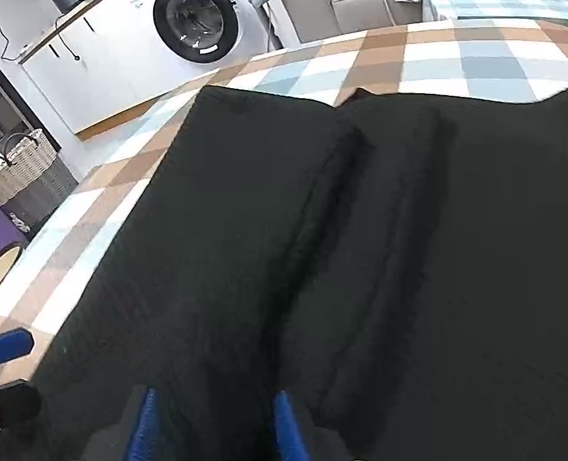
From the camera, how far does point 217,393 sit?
0.151m

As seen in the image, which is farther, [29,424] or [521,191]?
[521,191]

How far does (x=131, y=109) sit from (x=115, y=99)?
0.171 meters

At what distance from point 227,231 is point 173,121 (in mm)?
384

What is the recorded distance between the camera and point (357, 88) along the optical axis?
1.211ft

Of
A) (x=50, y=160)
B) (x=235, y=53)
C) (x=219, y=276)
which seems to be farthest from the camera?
(x=235, y=53)

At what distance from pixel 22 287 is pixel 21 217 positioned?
61.54 inches

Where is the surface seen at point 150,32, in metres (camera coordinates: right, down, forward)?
(-0.805, -1.374, 2.252)

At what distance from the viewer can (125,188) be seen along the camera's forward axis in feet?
1.375

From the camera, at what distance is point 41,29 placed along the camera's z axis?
2.938 metres

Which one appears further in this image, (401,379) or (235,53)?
(235,53)

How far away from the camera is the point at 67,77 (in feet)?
9.093

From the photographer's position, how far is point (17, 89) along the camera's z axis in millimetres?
2898

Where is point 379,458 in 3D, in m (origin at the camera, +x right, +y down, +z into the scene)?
(0.040, 0.084, 0.126)

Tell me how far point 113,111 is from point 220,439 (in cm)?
326.8

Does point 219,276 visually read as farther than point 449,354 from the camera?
Yes

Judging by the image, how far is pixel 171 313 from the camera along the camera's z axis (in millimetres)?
184

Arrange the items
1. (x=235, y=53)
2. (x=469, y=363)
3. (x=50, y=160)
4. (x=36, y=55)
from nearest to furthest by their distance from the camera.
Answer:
(x=469, y=363), (x=50, y=160), (x=235, y=53), (x=36, y=55)

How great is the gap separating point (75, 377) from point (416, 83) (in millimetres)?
392

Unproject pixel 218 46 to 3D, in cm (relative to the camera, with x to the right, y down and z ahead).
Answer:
(-33.0, -109.5, 207.8)

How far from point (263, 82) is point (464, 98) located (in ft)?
1.002

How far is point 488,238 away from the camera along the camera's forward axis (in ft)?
0.605

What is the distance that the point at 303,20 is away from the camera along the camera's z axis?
1.673 meters
